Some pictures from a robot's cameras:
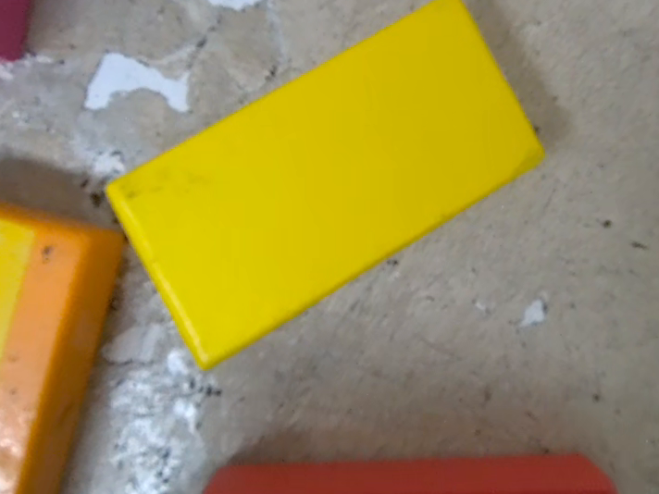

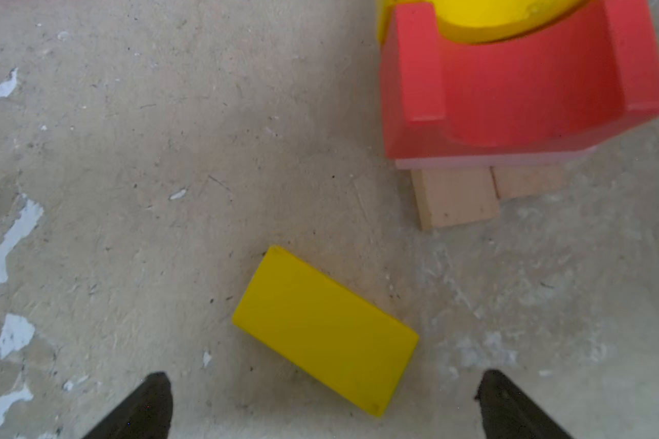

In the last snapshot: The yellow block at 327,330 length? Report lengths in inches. 2.3 inches
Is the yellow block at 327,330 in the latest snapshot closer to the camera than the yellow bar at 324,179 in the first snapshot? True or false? False
